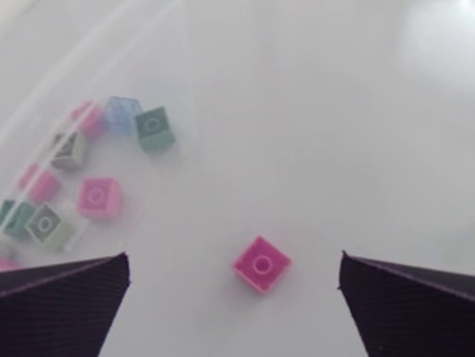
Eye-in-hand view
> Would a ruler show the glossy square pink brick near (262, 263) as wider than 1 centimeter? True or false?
True
